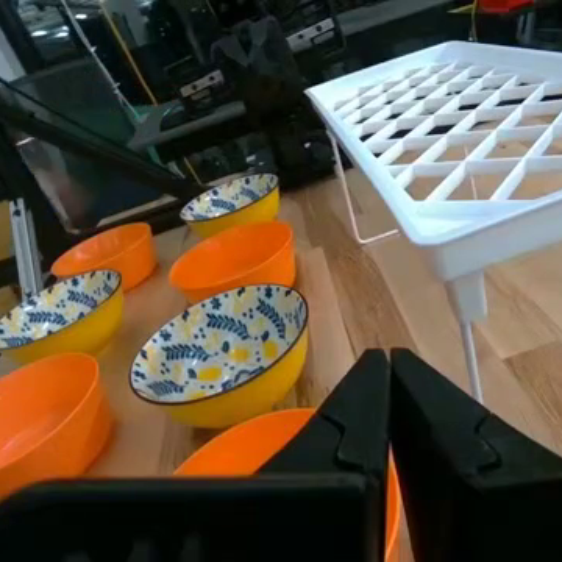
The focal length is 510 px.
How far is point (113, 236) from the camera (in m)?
0.652
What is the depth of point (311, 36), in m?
0.529
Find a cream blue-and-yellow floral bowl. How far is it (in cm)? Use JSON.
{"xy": [217, 364], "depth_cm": 38.2}
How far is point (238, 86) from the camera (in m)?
0.515
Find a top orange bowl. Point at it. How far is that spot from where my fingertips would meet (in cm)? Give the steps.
Where the fingertips would meet: at (395, 368), depth ≈ 10.9 cm
Top orange bowl: at (120, 239), depth ≈ 65.1 cm
Forward = object depth − fingertip depth = 65.1 − 10.9 = 54.2 cm
Right of the fingertips ≈ -30.3 cm
Down from the fingertips ≈ -7.4 cm
Straight-line distance = √(forward² + right² + down²) = √(54.2² + (-30.3)² + (-7.4)²) = 62.5 cm
